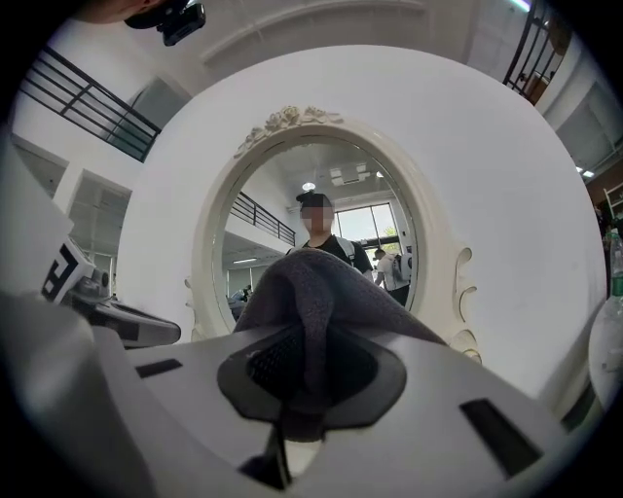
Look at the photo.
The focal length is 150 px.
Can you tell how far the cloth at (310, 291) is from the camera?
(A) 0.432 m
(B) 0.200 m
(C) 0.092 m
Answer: (C)
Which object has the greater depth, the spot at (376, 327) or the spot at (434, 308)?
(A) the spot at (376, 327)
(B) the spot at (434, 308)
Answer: (B)
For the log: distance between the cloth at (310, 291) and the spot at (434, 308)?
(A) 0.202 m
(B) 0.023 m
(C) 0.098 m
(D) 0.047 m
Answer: (A)
